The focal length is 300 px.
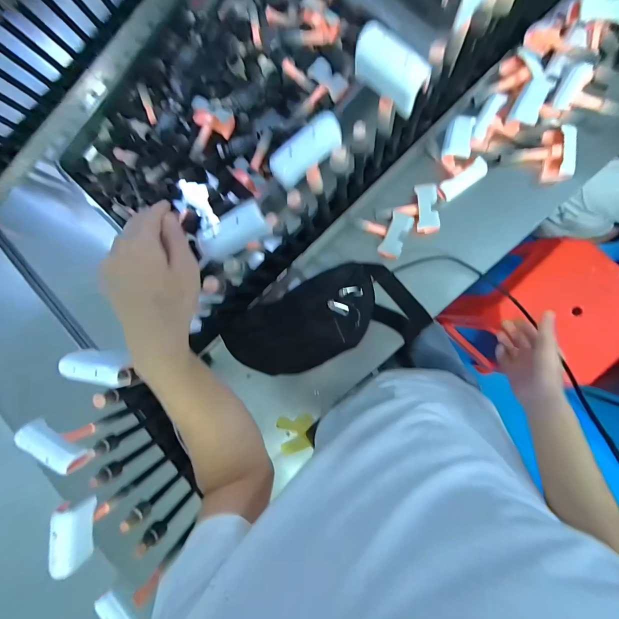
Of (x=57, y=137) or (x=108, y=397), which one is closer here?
(x=108, y=397)

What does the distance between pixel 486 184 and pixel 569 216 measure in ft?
1.555

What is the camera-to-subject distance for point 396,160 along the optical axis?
52.7cm

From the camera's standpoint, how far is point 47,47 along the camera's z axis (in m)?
0.572

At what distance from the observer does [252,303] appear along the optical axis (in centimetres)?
55.1

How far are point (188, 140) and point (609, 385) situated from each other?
1.759 metres

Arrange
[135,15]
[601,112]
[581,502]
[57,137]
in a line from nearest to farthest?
[581,502], [601,112], [135,15], [57,137]

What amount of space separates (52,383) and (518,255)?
4.318 ft

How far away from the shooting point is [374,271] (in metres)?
0.521

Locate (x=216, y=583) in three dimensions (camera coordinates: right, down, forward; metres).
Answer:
(-0.076, 0.222, 0.242)

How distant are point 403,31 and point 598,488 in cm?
84.2

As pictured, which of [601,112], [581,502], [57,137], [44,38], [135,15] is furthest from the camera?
[57,137]

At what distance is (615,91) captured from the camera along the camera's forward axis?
0.482m

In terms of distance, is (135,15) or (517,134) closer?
(517,134)

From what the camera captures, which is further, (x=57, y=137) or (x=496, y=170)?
(x=57, y=137)

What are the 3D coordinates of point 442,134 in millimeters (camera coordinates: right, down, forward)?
(225, -295, 503)

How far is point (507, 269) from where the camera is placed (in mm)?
849

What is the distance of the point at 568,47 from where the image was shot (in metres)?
0.458

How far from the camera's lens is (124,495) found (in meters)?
0.443

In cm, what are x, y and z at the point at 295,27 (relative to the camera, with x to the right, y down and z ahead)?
(-2.5, -51.6, 54.5)

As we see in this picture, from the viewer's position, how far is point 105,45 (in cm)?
61.9

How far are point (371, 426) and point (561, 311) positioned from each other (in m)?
0.671

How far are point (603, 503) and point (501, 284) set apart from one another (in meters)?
0.592
